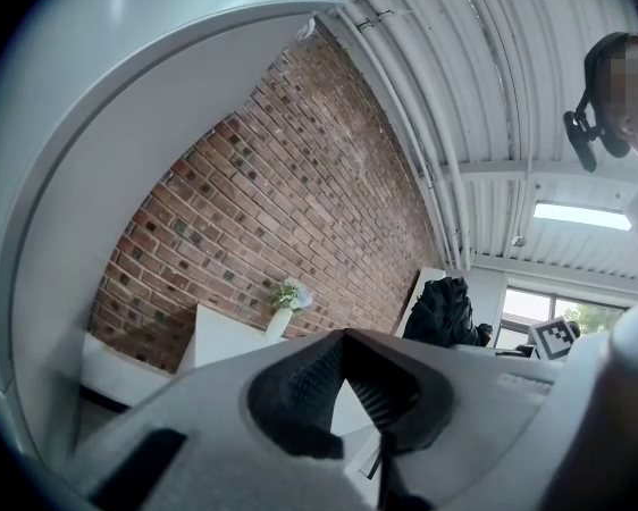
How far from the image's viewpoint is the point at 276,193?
2.628ft

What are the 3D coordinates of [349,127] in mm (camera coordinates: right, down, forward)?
(183, -859, 975)

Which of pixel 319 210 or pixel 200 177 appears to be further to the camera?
pixel 319 210

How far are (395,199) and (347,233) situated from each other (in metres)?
0.67

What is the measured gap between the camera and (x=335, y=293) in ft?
3.72

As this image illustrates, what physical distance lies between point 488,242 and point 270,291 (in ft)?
10.49

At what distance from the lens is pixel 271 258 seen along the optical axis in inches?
33.17

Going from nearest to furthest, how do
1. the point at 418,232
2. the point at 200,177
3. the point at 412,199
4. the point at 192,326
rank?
the point at 200,177
the point at 192,326
the point at 412,199
the point at 418,232

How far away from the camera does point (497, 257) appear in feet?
6.70

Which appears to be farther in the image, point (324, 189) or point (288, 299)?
point (324, 189)

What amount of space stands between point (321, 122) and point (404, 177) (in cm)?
102.0

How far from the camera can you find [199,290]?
2.191 feet

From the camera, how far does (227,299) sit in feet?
2.44

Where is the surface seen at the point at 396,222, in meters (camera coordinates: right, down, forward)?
(0.715, -0.311, 1.465)

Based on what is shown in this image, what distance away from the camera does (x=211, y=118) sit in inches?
17.53

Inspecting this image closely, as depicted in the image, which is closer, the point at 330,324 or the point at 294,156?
the point at 294,156

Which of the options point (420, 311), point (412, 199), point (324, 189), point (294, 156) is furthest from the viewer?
point (412, 199)

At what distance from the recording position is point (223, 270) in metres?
0.72

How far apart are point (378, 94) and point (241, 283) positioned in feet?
5.64

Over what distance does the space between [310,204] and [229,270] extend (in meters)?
0.53

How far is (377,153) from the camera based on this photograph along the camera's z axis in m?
1.17

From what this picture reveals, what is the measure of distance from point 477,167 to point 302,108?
5.845ft

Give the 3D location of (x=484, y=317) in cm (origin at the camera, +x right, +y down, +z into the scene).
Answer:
(257.8, 102.5, 192.3)
